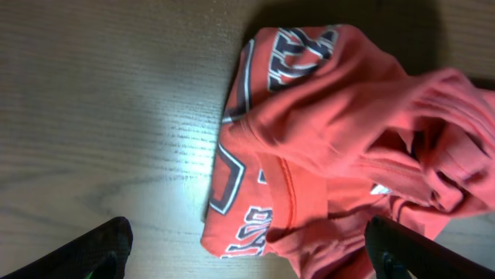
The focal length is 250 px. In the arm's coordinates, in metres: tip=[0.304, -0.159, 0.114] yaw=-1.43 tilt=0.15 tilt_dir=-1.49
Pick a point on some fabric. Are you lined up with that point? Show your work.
Fabric: pixel (356, 140)
Where the gripper would land: (228, 127)
Error right in the picture ≈ 0.065 m
Error up in the picture ≈ 0.012 m, ignoring height (the point only appears below the landing spot because of the viewpoint)
Picture right, in the arm's axes = (cos(yaw), sin(yaw)) = (cos(-1.43), sin(-1.43)) = (0.140, -0.990)
Picture up, in the arm's axes = (-sin(yaw), cos(yaw)) = (0.990, 0.140)
Move = error right × picture right + error up × picture up = 0.065 × (0.140, -0.990) + 0.012 × (0.990, 0.140) = (0.021, -0.063) m
Target = tip + move = (0.304, -0.159) + (0.021, -0.063) = (0.325, -0.222) m
Distance to move = √(0.021² + (-0.063)²) = 0.066 m
Lined up (within 0.02 m)? 0.066 ≥ 0.02, so no
